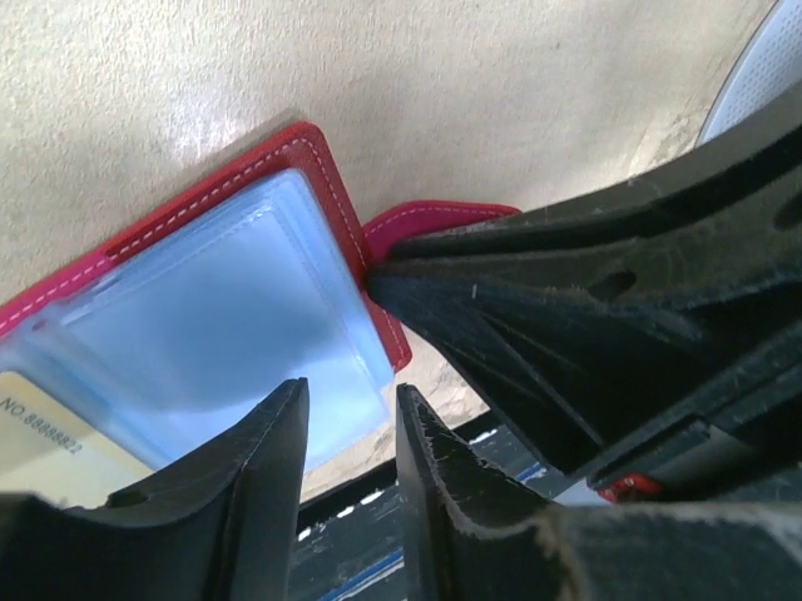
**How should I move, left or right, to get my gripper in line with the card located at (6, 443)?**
Left.

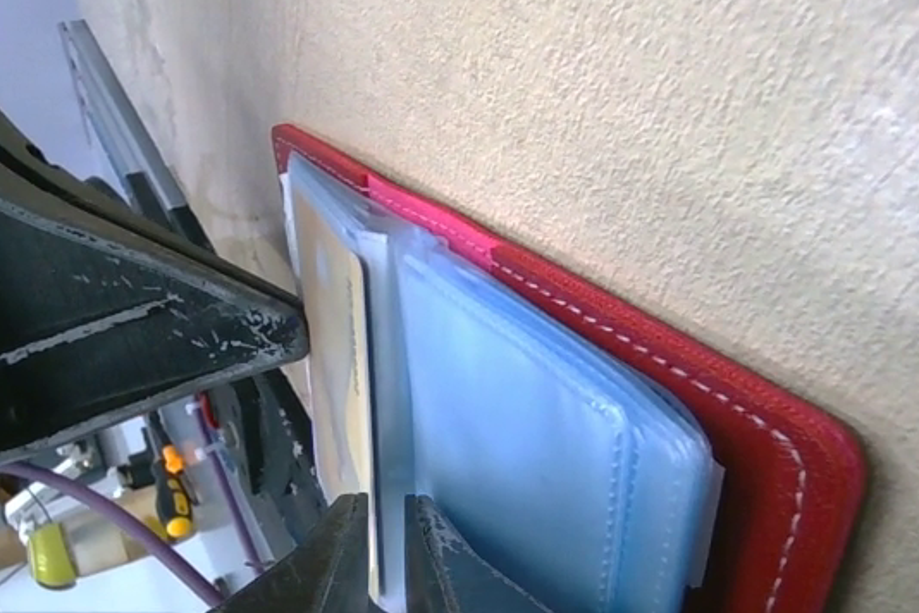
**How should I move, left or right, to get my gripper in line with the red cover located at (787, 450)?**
Right.

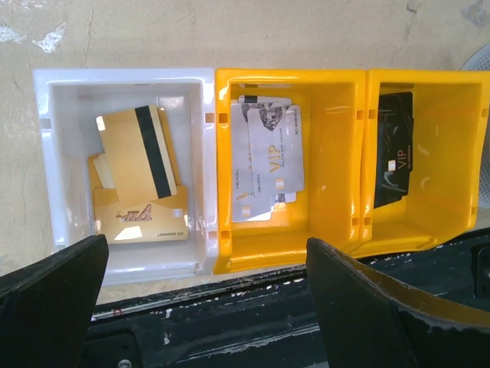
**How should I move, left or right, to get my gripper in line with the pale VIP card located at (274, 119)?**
Right.

